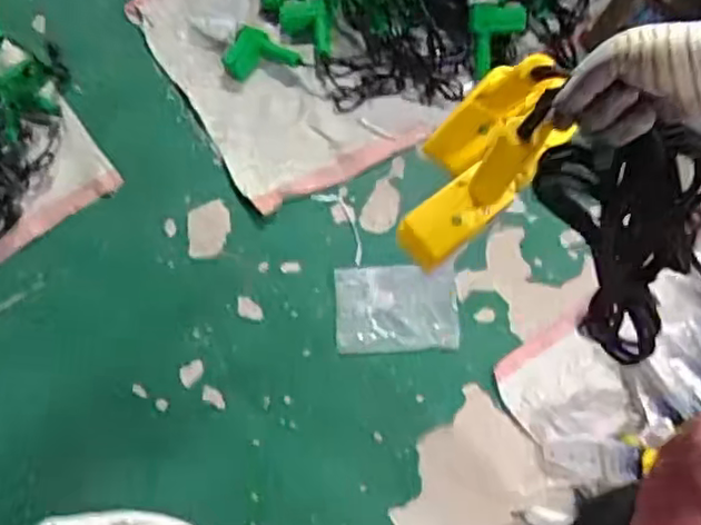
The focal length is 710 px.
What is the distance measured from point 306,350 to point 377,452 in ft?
0.733

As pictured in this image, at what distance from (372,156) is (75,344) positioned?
0.692 metres

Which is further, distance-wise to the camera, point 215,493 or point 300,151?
point 300,151

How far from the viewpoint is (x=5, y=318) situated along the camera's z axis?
4.519 ft

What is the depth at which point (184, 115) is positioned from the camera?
1.503 m

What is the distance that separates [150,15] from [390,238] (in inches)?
28.05

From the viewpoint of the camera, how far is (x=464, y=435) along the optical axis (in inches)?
48.62

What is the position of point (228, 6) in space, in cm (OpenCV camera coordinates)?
(-26.4, -55.6, 153.3)

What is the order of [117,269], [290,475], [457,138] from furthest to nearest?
1. [117,269]
2. [290,475]
3. [457,138]

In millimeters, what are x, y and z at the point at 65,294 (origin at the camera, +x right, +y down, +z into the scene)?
(-561, 62, 1389)

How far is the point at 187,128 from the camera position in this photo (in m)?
1.501

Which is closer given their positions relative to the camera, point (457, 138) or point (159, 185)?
point (457, 138)

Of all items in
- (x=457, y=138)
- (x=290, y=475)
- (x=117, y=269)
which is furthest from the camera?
(x=117, y=269)

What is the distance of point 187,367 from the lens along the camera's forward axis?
1.298m

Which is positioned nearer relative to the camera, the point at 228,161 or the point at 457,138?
the point at 457,138

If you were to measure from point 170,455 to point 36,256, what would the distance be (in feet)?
1.589

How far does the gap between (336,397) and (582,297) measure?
1.610ft

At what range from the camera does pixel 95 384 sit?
1324 mm

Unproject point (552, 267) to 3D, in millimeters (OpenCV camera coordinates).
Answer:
(381, 9, 1335)

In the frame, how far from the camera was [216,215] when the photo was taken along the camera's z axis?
1.401 metres

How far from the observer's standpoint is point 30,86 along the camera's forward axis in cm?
142.5

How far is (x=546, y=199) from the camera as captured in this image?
1.943 feet

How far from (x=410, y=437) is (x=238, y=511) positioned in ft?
1.080
